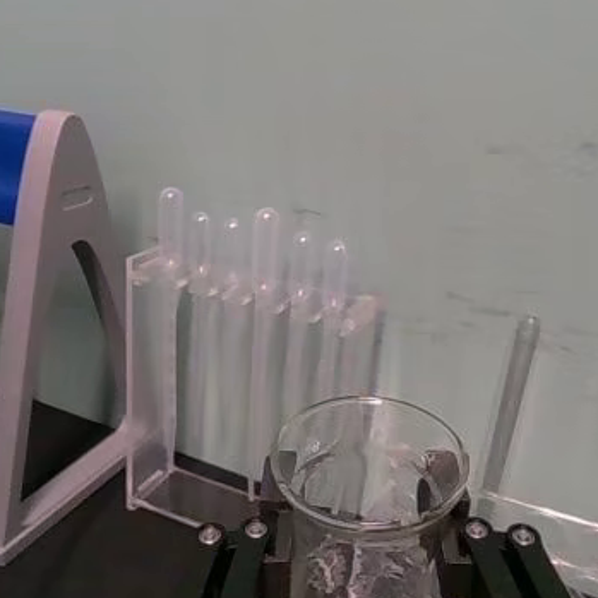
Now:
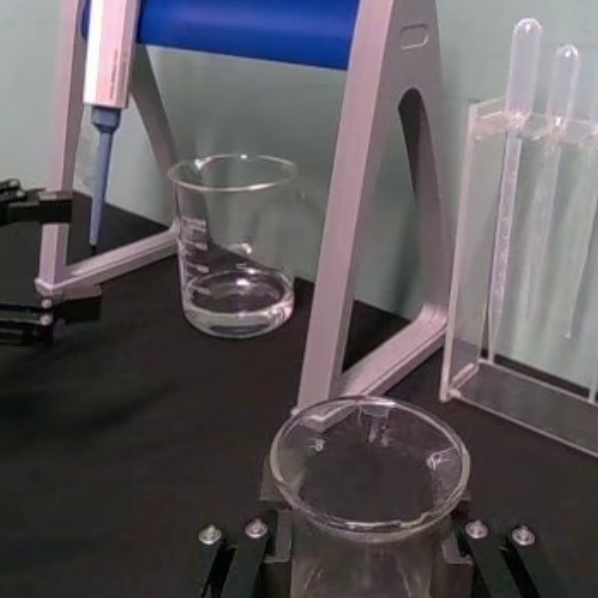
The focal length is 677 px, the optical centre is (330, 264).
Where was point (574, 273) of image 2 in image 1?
[241, 386]
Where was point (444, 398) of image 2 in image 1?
[131, 507]
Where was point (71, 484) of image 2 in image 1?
out of view
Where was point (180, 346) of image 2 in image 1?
out of view
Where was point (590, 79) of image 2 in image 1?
[220, 238]
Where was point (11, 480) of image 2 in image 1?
out of view
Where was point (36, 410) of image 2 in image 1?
out of view
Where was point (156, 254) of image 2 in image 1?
out of view
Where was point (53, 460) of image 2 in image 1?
out of view
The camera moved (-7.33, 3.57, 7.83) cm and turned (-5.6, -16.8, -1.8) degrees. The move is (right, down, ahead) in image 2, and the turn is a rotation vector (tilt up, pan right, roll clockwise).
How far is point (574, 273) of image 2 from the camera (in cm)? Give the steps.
In image 1: (241, 386)
Lens distortion: small
With the camera's turn undone = (241, 386) rotated by (5.6, 16.8, 1.8) degrees = (438, 319)
Parallax in x = 438 - 574 = -136 px
Pixels from centre = 438 - 330 = 108 px
Depth = (focal length * move right - pixels from centre * move ahead) / parallax = (677 * (-7.33) - 108 * 7.83) / (-136) = (-4962.41 - 845.64) / (-136) = -5808.05 / (-136) = 42.7 cm
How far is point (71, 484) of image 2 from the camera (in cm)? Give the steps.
In image 1: out of view, so can't triangulate
Estimated depth ≈ 35.6 cm
